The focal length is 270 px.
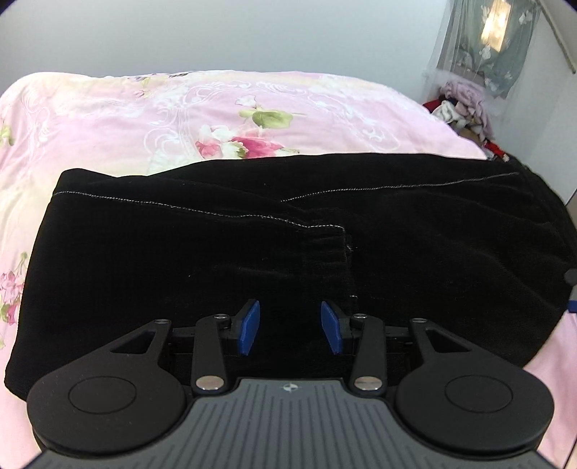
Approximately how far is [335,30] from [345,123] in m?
1.303

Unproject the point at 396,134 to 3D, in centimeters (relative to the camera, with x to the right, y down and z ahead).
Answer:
(17.9, -17.7, 39.5)

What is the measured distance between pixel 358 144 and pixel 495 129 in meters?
2.308

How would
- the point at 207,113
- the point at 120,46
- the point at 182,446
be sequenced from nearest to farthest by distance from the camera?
the point at 182,446, the point at 207,113, the point at 120,46

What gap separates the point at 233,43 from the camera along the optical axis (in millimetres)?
1164

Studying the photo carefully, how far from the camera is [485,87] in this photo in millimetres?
1431

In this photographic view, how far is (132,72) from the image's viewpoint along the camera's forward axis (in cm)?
115.1

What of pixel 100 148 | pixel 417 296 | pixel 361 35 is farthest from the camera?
pixel 361 35

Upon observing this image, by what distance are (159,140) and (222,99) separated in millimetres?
152

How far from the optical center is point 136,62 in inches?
43.83

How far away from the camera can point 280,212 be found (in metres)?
0.216

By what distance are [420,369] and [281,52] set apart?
1634 mm

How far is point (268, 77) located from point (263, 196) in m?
0.449

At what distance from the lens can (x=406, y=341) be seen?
85 mm

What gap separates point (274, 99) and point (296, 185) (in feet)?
0.908

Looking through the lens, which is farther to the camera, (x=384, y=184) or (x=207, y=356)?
(x=384, y=184)

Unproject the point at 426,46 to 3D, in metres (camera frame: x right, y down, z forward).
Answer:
(0.945, -1.325, 1.285)

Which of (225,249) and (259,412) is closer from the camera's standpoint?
(259,412)

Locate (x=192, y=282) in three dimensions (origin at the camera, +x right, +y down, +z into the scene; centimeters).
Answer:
(-6.9, 2.9, 18.5)

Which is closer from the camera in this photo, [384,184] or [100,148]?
[384,184]

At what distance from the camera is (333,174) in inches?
10.04

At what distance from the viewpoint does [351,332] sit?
0.098 meters

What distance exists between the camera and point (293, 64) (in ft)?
4.366
